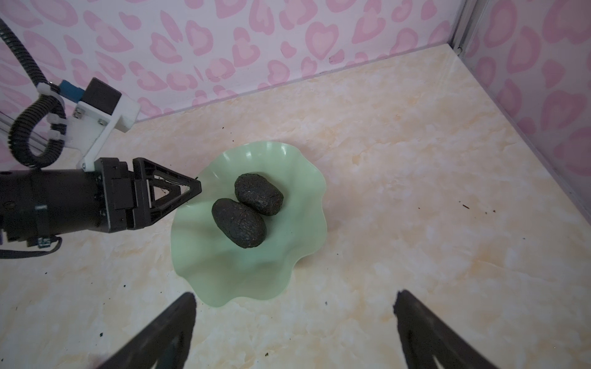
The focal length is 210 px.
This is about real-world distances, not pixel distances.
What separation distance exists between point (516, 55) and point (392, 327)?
0.47m

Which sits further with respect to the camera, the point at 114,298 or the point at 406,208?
the point at 114,298

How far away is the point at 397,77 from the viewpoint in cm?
43.0

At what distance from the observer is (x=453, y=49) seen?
0.46 meters

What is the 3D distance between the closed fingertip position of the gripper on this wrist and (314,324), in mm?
199

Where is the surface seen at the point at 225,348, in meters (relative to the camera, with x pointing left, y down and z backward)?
(0.087, 0.198, -0.266)

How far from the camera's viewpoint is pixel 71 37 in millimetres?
439

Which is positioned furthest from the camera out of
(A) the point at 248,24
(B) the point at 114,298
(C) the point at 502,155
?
(A) the point at 248,24

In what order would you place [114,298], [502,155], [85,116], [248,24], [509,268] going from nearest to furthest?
[85,116] < [509,268] < [502,155] < [114,298] < [248,24]

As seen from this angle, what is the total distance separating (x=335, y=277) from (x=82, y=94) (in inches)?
13.22

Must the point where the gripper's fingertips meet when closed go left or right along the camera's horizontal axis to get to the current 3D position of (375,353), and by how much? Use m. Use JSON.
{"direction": "right", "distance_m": 0.092}

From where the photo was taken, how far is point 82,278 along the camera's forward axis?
36.8 cm

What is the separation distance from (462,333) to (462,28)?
1.747 feet

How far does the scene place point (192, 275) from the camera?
260mm

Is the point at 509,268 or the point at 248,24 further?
the point at 248,24

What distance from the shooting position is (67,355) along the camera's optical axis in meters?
0.31

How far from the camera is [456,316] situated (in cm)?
23.0

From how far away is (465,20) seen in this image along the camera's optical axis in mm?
422

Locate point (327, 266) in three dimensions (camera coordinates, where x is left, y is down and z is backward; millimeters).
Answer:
(-46, 105, -283)

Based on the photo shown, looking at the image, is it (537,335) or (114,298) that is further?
(114,298)

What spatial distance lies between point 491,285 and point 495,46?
42.0 centimetres

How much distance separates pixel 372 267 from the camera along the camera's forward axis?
0.27m

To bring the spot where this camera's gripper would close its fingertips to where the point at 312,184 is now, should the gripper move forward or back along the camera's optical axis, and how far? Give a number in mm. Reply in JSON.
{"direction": "forward", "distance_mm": 195}

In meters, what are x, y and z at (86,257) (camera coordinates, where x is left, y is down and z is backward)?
(0.390, 0.128, -0.390)

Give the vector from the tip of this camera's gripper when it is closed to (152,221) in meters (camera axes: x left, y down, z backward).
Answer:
(0.145, -0.014, -0.121)

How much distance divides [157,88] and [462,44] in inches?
28.83

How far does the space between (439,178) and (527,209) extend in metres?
0.10
